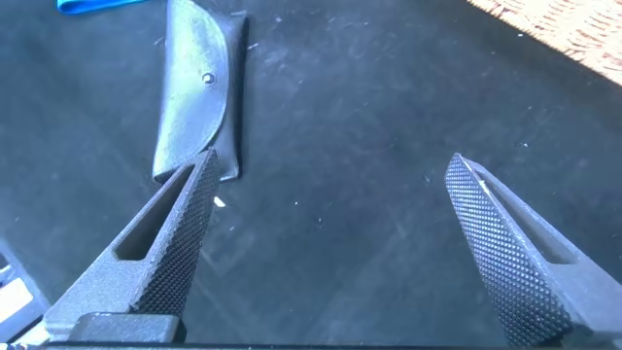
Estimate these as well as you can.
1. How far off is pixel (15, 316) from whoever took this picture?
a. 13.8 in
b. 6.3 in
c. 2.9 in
a.
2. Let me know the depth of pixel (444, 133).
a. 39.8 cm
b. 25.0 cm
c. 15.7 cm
b.
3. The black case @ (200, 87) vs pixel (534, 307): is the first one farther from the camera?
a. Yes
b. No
a.
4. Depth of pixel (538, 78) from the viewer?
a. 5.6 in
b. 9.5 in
b.
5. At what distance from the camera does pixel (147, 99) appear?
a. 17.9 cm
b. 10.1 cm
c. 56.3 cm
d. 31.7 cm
d.
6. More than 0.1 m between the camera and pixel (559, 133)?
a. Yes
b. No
a.
